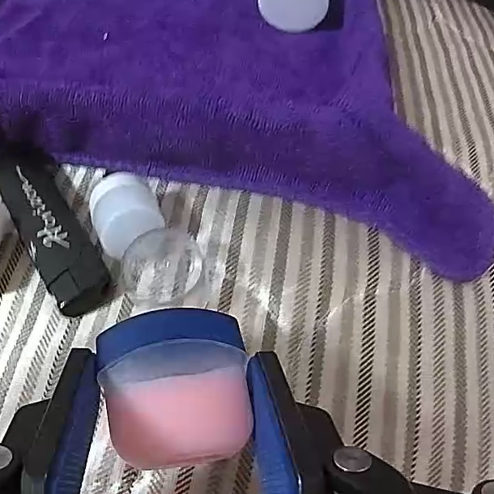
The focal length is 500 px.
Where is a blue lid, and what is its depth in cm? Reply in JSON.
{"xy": [169, 324], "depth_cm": 11.4}
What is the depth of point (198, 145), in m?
0.172
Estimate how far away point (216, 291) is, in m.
0.163
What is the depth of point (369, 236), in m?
0.166
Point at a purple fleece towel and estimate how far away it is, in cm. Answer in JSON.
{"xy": [124, 46], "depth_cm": 24.2}
